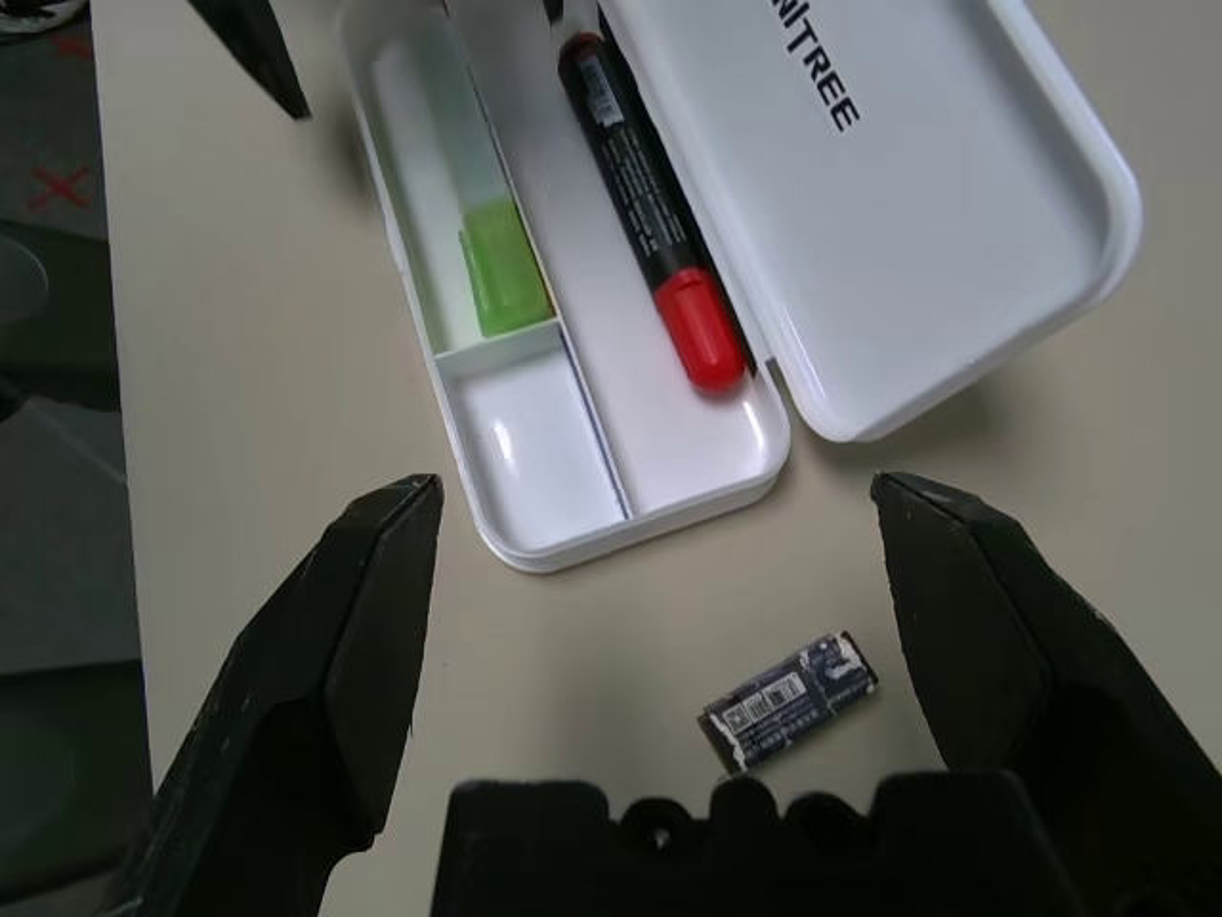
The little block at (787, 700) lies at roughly 17.9 centimetres from the camera.
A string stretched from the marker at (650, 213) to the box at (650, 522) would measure 9.0 centimetres.
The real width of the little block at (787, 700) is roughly 1.7 centimetres.
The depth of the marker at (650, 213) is 21.6 centimetres.
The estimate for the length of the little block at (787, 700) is 4.3 centimetres.
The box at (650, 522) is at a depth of 19.5 centimetres.
